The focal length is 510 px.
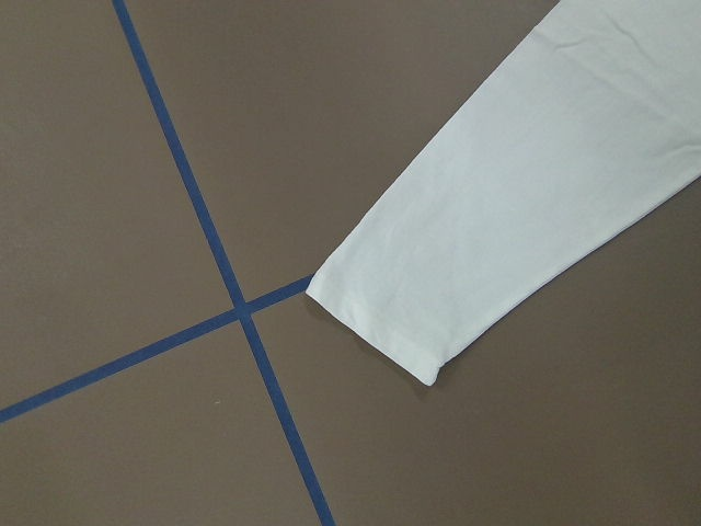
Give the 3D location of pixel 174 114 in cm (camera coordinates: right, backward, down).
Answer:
(-15.3, -44.2, -13.1)

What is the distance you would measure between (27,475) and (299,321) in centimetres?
25.2

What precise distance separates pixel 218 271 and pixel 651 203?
1.179 feet

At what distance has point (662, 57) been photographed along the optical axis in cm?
43.0

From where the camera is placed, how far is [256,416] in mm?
408

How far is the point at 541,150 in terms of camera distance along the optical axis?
0.424 meters

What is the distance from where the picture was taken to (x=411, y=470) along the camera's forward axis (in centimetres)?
39.9

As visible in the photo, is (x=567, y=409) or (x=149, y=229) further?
(x=149, y=229)

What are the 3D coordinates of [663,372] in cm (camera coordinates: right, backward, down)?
(24.5, -39.9, 8.3)

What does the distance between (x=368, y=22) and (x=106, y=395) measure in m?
0.385

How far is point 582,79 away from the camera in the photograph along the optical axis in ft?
1.414

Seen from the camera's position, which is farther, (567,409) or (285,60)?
(285,60)

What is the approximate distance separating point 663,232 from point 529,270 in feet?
0.370

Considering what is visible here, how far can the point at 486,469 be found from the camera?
39.6 centimetres

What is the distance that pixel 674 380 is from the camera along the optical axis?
1.306 feet

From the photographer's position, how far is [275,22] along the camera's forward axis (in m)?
0.449

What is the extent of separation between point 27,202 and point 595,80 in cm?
49.5

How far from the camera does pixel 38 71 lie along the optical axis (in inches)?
17.79

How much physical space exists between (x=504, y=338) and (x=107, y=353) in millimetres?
323

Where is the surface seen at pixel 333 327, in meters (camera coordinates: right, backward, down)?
(-0.014, -0.415, 0.050)
